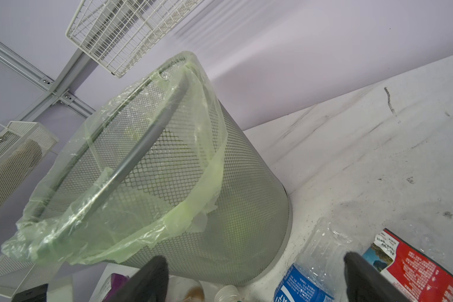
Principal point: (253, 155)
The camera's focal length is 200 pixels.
Express the location of the red label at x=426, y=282 relative to the camera as a 3D vector in centimeters, with the axes being x right, y down, z forward.

16.6, 11.8, 19.0

Relative to the point where the closed fingertips meet, find the position of the blue Pocari bottle along the camera axes x right, y down, z forward. Give the answer in centimeters.

6.4, 10.3, 13.6

